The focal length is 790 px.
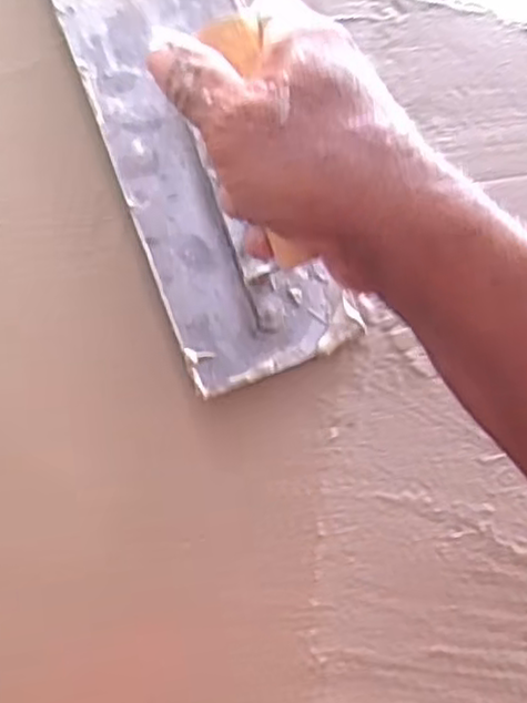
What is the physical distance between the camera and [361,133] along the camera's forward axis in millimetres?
261

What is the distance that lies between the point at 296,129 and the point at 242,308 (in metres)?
0.12

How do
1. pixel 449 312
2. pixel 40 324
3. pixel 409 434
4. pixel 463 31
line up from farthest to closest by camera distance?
pixel 463 31, pixel 409 434, pixel 40 324, pixel 449 312

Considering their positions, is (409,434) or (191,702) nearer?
(191,702)

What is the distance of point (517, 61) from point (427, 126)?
3.22 inches

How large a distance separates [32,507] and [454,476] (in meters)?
0.21

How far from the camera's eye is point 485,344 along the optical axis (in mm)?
254

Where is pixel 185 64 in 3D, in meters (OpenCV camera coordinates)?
(-0.030, -0.109, 0.296)

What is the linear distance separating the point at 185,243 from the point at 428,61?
0.625ft

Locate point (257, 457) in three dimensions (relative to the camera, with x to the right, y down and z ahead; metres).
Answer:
(-0.003, 0.048, 0.365)

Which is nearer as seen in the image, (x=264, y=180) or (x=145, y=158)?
(x=264, y=180)

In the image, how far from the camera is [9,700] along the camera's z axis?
0.32m

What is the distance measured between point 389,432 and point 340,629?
0.10m

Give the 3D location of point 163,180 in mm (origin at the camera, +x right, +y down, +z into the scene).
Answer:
(-45, -77, 352)

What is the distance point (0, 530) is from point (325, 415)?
0.516ft

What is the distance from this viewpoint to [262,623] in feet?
1.18

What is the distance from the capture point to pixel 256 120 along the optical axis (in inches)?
10.57

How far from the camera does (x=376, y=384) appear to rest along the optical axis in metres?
0.40

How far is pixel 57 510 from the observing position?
0.33 meters

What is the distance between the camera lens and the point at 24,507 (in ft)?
1.07

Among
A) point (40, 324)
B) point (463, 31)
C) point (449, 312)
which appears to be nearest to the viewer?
point (449, 312)

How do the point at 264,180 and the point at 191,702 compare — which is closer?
the point at 264,180

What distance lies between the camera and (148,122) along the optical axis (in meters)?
0.35
